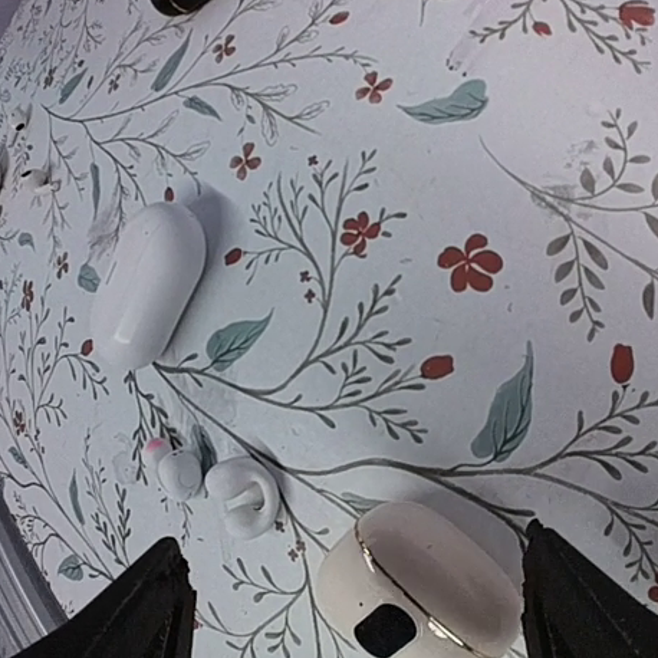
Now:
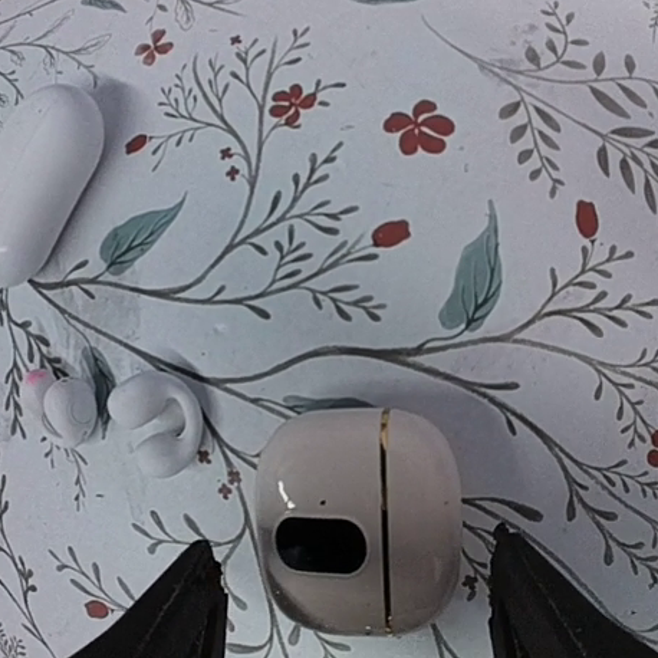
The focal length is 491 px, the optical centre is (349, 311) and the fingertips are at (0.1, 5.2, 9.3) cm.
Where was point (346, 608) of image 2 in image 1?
out of view
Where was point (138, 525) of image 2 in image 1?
[227, 566]
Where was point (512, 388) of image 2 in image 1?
[528, 515]
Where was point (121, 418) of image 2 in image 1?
[215, 493]
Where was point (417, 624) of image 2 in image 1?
out of view
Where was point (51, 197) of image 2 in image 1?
[161, 306]
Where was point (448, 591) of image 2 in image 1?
out of view
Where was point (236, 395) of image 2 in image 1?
[306, 484]
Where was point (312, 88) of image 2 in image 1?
[377, 217]
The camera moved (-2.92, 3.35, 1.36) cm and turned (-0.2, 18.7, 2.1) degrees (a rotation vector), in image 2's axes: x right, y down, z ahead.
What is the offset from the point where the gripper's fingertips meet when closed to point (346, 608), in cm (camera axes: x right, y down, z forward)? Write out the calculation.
Same point in image 1: out of view, so can't triangulate
Estimated depth ~ 9.0 cm
Right of the camera ~ -0.1 cm
Down from the camera ~ 6.2 cm
From the fingertips = (right, down, depth) - fingertips = (-0.1, 6.2, 9.0) - (0.1, 5.2, 9.3) = (-0.2, 1.0, -0.3) cm
If I closed now, would that point be between the fingertips? yes
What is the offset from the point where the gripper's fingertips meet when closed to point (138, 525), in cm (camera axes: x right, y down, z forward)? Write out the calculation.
Same point in image 1: (227, 566)
Lens distortion: too large to triangulate
Estimated depth ~ 12.3 cm
Right of the camera ~ -6.1 cm
Down from the camera ~ 6.1 cm
From the fingertips = (right, down, depth) - fingertips = (-6.1, 6.1, 12.3) - (0.1, 5.2, 9.3) = (-6.2, 0.9, 3.0) cm
If I closed now, would that point be between the fingertips? no
